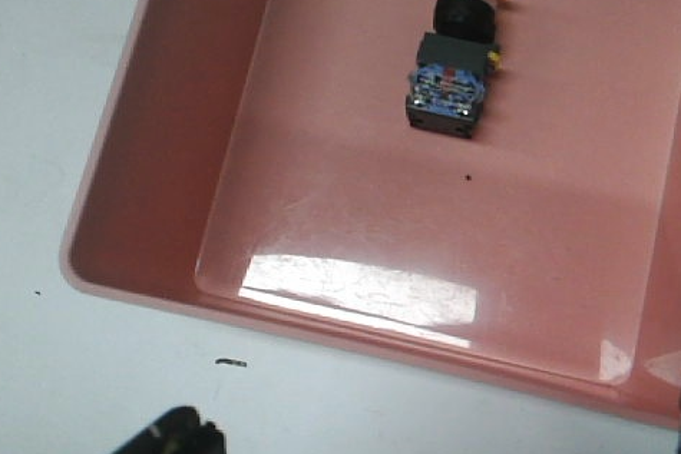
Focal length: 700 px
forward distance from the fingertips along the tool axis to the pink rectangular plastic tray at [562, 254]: 22.7 cm
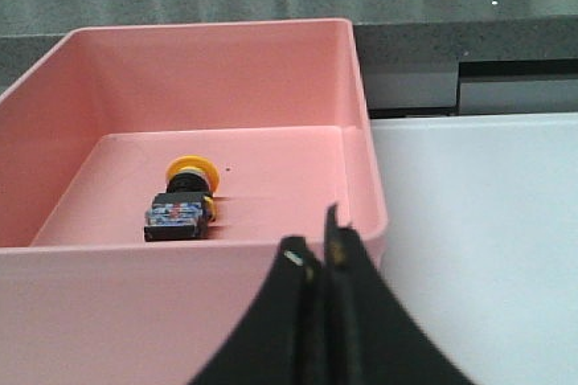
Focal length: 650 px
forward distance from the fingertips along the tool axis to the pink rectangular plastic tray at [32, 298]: 14.1 cm
